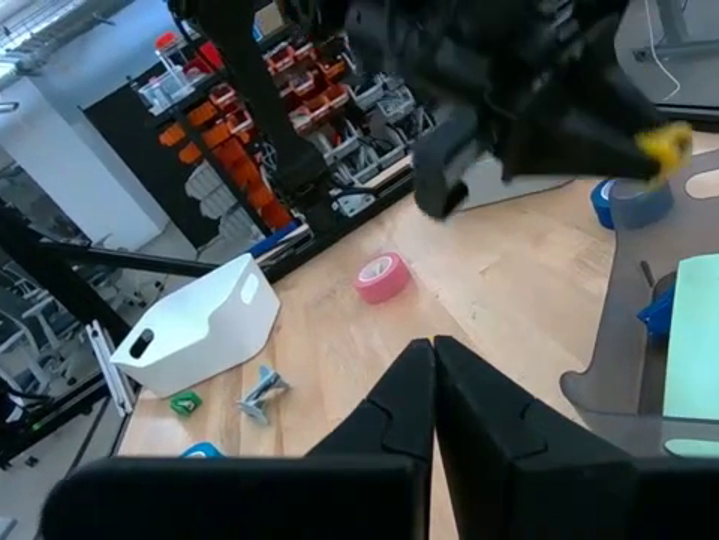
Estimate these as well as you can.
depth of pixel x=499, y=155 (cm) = 26
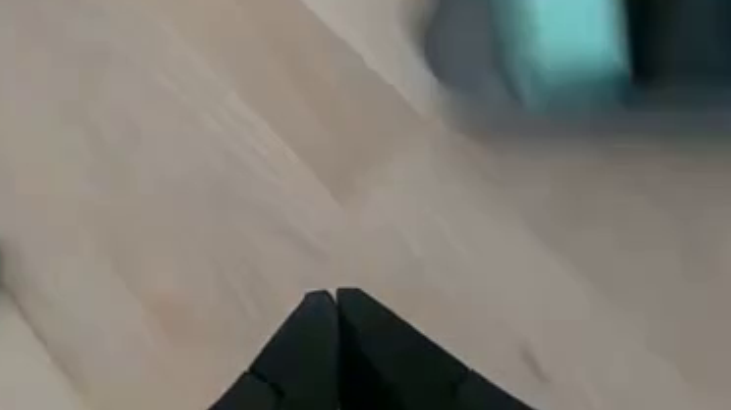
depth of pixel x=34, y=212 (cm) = 28
